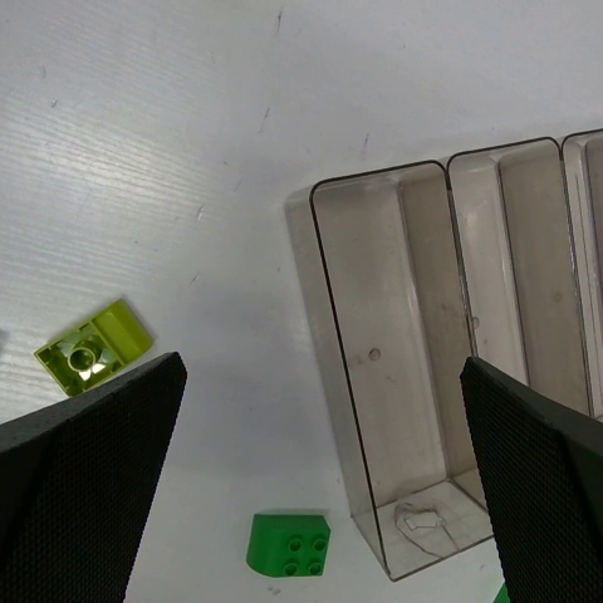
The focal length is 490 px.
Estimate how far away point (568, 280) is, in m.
0.362
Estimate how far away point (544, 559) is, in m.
0.091
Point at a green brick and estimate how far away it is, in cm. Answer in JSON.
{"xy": [287, 547], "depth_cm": 30.0}
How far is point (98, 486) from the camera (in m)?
0.099
